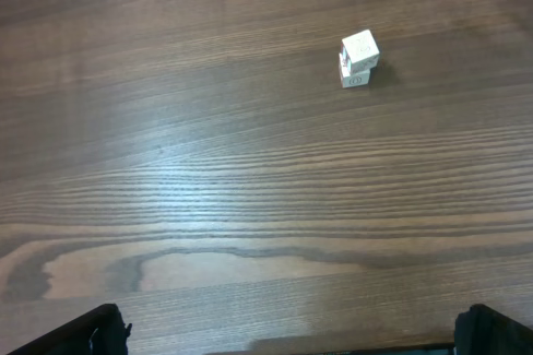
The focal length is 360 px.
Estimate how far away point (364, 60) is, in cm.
36.3
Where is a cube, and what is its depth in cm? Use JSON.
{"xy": [358, 49], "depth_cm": 36.1}
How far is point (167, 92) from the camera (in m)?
0.446
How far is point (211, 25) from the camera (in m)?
0.452
